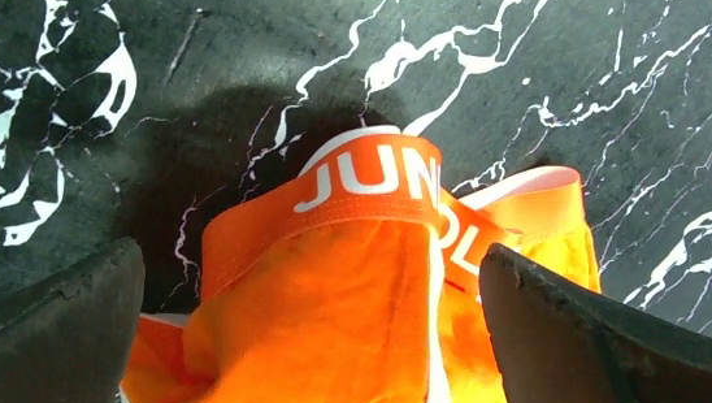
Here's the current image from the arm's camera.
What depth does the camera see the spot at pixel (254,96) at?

0.180 m

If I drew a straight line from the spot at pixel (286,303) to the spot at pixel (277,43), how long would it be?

0.081 m

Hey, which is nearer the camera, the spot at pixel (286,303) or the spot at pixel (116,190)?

the spot at pixel (286,303)

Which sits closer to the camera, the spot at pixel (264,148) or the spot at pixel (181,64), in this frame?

the spot at pixel (181,64)

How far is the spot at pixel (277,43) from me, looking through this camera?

0.173 m

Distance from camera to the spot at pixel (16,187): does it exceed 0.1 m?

yes

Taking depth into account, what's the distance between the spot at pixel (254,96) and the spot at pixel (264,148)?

0.020 m

